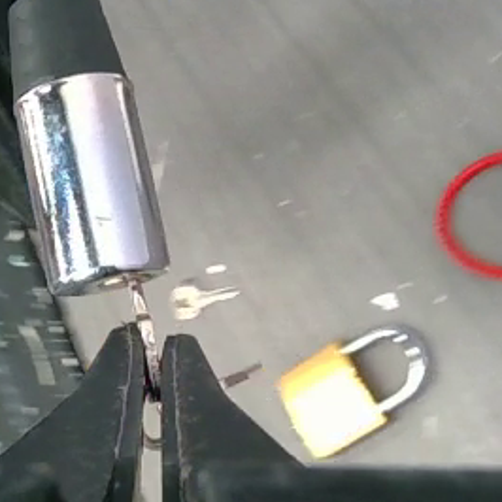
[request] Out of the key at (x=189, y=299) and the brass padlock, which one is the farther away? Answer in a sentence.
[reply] I think the key.
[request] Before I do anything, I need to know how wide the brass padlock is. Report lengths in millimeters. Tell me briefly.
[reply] Probably around 45 millimetres.
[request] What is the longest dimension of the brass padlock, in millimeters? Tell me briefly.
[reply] Maybe 75 millimetres.
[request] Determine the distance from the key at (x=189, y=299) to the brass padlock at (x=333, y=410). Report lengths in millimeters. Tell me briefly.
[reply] Just about 120 millimetres.
